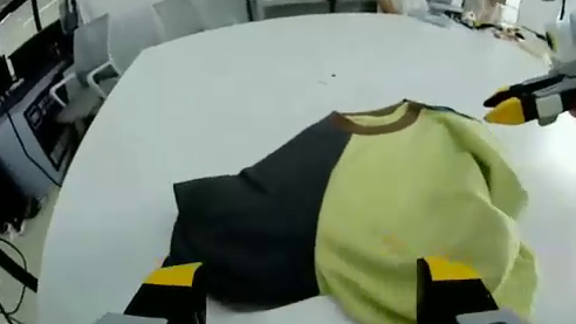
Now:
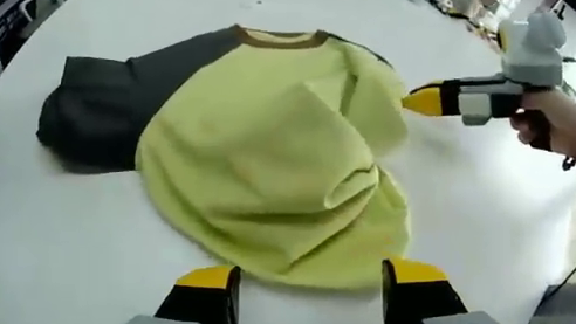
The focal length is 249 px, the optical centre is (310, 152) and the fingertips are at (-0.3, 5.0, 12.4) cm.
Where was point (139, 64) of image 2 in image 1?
[260, 176]
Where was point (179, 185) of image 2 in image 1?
[384, 303]
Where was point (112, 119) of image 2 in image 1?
[270, 246]
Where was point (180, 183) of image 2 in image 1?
[384, 300]
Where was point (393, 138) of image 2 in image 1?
[520, 207]
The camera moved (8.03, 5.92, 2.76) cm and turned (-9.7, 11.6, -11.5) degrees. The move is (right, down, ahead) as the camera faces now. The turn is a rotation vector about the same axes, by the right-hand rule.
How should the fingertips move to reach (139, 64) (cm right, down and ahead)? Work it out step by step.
Same point in image 1: (260, 176)
Lens distortion: too large to triangulate
Depth by eye ~ 19.9 cm
Right of the camera ~ -17.4 cm
Down from the camera ~ -9.0 cm
Offset = (right, down, depth) - fingertips = (-17.4, -9.0, 19.9) - (-0.3, 5.0, 12.4) = (-17.1, -14.0, 7.5) cm
If I closed now, would that point be between the fingertips? no
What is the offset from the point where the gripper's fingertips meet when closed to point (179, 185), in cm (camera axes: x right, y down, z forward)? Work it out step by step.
Same point in image 1: (384, 303)
Lens distortion: too large to triangulate
Depth by eye ~ 13.6 cm
Right of the camera ~ -8.0 cm
Down from the camera ~ 2.0 cm
Offset = (right, down, depth) - fingertips = (-8.0, 2.0, 13.6) - (-0.3, 5.0, 12.4) = (-7.7, -3.0, 1.2) cm
If I closed now, would that point be between the fingertips? no
